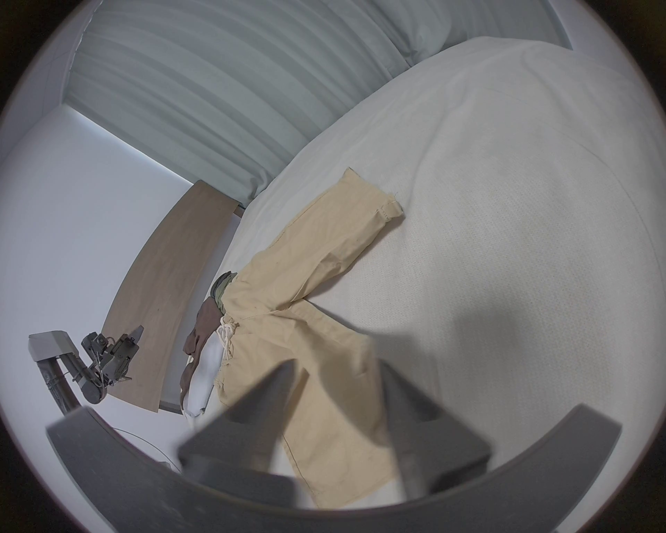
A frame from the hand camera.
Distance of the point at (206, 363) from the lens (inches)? 15.6 in
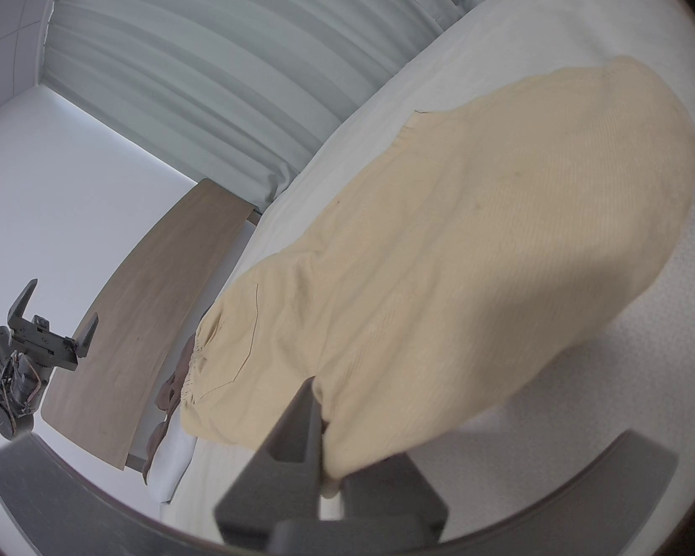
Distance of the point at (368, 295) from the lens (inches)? 3.9 in
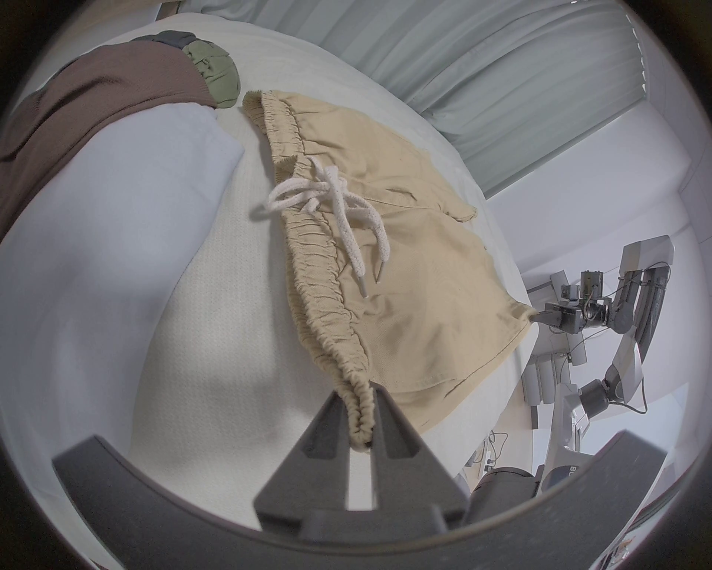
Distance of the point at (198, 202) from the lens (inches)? 3.4 in
